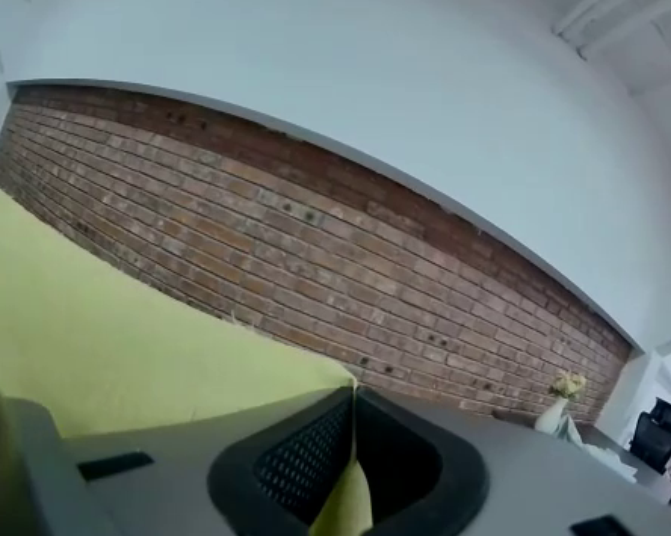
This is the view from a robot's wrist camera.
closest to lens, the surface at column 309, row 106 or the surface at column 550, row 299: the surface at column 309, row 106
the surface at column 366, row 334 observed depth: 811 mm
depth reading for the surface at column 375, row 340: 813 mm
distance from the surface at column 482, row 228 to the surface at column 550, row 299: 589 mm
